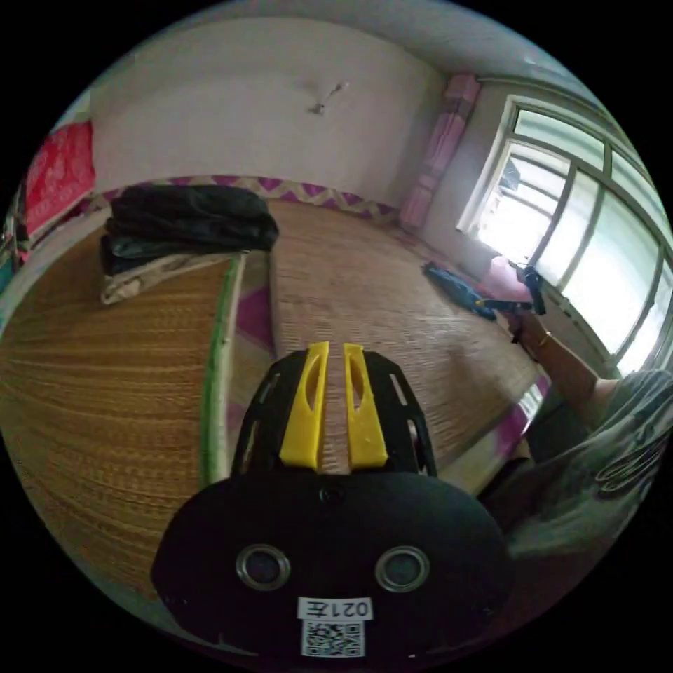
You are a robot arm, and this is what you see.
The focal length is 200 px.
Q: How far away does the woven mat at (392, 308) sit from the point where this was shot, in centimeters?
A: 63.0 cm
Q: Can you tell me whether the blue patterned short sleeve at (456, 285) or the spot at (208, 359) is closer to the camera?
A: The spot at (208, 359)
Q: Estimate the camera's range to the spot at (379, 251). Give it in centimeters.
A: 109.6 cm
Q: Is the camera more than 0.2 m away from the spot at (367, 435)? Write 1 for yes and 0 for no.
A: 0
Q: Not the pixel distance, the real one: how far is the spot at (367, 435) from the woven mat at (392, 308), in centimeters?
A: 60.3 cm
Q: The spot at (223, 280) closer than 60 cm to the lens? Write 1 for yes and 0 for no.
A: 1
